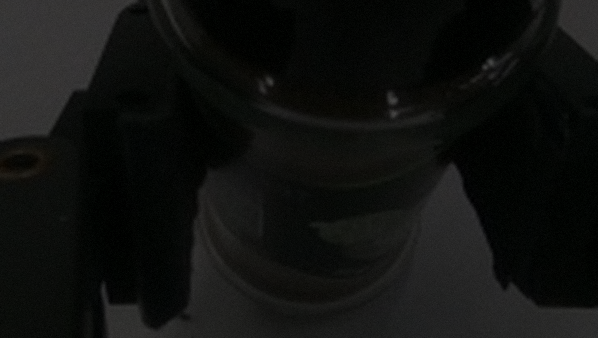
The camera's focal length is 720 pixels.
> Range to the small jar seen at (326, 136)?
64 mm
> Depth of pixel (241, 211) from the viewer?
90 mm
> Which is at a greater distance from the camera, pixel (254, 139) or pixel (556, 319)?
Pixel (556, 319)
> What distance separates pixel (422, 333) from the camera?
135 mm
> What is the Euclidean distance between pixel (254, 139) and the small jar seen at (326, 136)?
9 mm
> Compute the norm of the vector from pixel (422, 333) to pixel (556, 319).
26 mm
